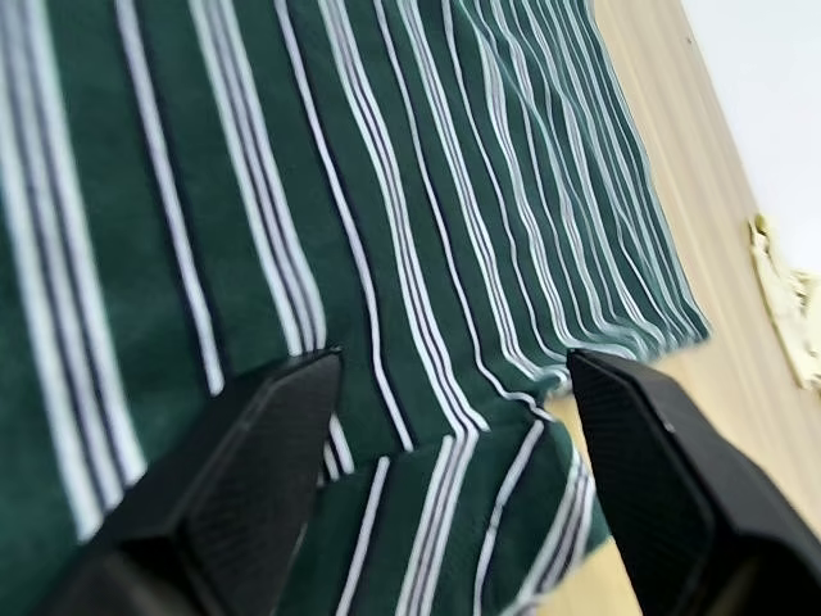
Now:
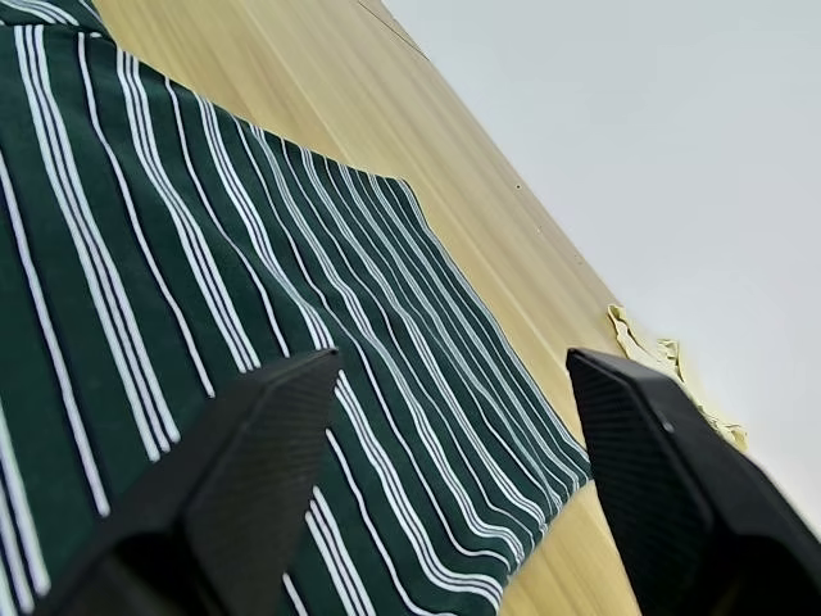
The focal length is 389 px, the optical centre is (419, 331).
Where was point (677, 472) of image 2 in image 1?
on the gripper
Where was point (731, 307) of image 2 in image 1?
out of view
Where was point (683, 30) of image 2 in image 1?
out of view
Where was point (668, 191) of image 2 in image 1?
out of view
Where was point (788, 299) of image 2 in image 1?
out of view
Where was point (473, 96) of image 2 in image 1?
out of view
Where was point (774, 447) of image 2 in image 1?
out of view
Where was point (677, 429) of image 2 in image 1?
on the gripper
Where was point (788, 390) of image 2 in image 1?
out of view
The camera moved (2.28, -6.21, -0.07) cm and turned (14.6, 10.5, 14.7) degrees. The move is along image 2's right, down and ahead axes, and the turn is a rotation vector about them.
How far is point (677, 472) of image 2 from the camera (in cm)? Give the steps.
Same point in image 1: it moves with the camera, so can't triangulate
Estimated depth ≈ 5.6 cm
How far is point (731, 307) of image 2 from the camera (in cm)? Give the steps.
Same point in image 1: out of view, so can't triangulate
Estimated depth ≈ 58.4 cm
